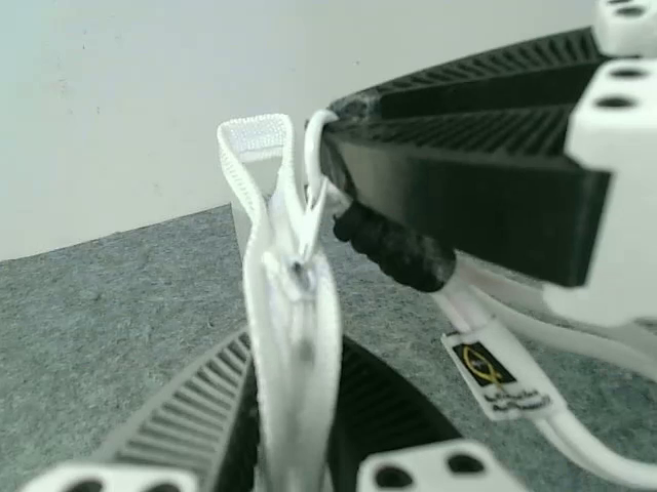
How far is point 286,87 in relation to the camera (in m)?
0.512

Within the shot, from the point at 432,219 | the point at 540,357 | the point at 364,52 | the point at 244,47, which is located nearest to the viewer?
the point at 432,219

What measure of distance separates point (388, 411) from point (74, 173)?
0.466 m

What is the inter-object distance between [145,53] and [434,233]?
0.433 meters

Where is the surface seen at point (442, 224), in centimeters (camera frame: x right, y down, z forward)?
(2.1, -0.4, 8.5)

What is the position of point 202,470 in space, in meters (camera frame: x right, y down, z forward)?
(-0.020, 0.036, 0.076)

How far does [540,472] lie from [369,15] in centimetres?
46.1

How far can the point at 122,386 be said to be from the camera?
330 millimetres

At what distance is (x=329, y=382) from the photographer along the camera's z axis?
0.323ft

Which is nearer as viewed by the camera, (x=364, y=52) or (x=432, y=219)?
(x=432, y=219)

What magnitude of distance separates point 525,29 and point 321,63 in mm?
301

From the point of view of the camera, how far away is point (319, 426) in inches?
3.80

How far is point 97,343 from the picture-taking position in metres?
0.365

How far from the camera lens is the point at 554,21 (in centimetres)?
63.4

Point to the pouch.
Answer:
(294, 337)

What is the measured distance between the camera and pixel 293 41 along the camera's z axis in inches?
19.18

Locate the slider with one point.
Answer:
(298, 268)

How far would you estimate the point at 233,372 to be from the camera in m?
0.097
